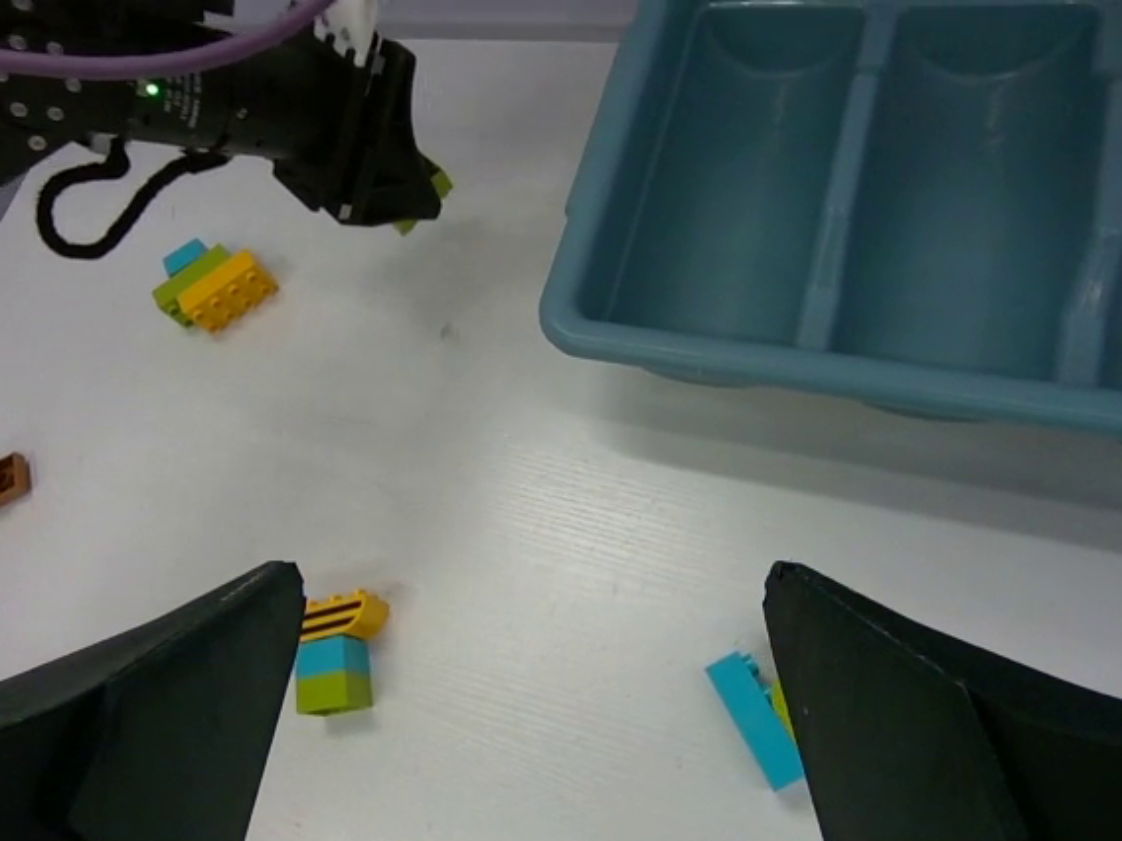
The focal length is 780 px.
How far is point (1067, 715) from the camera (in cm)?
7.3
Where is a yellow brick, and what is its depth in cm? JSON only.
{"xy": [240, 285], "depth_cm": 56.1}
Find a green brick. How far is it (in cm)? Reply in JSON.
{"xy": [168, 295], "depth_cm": 56.5}
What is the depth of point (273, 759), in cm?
45.6
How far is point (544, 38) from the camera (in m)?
0.60
